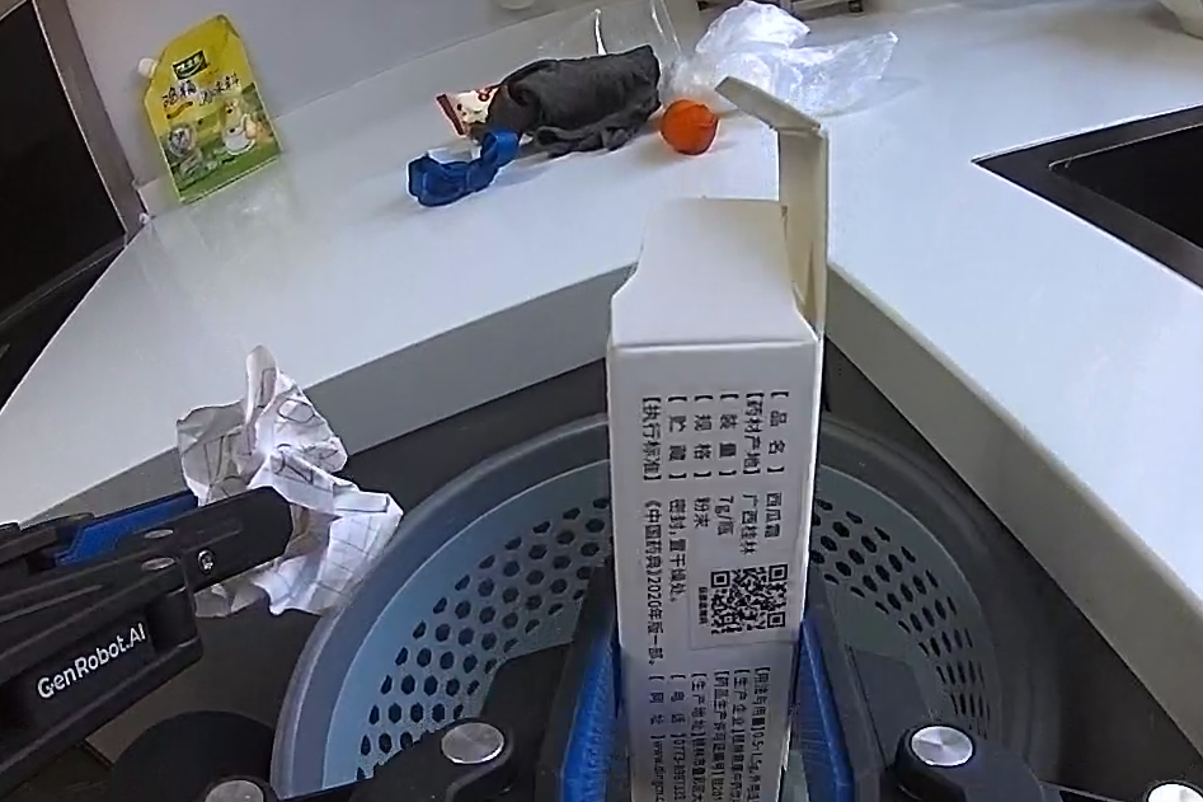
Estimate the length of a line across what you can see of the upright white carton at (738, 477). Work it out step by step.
Physical span ≈ 2.4 cm
Edge pixels: (613, 471), (812, 481)
Span in pixels = √((812 − 613)² + (481 − 471)²) = 199 px
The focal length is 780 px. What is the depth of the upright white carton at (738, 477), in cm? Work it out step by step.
Depth = focal length × physical span / span in pixels = 780 × 2.4 / 199 = 9.4 cm
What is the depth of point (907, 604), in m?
0.307
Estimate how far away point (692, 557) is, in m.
0.096
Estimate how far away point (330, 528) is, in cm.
19.3
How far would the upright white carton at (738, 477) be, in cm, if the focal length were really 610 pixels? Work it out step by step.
Depth = focal length × physical span / span in pixels = 610 × 2.4 / 199 = 7.4 cm
